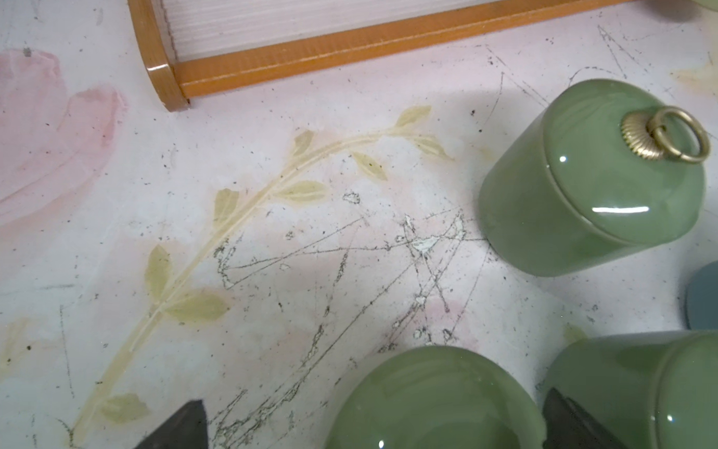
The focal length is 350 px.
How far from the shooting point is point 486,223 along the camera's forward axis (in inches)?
7.93

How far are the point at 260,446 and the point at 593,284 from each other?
0.668 ft

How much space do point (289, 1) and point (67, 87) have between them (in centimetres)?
14.2

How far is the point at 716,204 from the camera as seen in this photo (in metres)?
0.235

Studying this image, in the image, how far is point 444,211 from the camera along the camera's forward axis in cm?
21.2

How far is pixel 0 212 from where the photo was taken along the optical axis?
18.7cm

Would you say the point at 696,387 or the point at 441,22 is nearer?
the point at 696,387

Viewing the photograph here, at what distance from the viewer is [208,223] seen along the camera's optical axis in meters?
0.195

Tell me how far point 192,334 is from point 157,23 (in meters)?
0.149

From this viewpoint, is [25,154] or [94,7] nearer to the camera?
[25,154]

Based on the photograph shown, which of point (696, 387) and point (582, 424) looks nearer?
point (582, 424)

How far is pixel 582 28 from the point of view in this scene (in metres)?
0.274

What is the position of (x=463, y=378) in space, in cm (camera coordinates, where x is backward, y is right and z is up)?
(-10.7, 3.3, -4.4)

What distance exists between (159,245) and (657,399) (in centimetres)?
22.2

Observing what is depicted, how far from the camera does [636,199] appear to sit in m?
0.131

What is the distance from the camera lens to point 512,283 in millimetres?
202

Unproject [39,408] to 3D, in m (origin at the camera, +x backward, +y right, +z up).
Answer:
(-0.163, -0.140, -0.076)
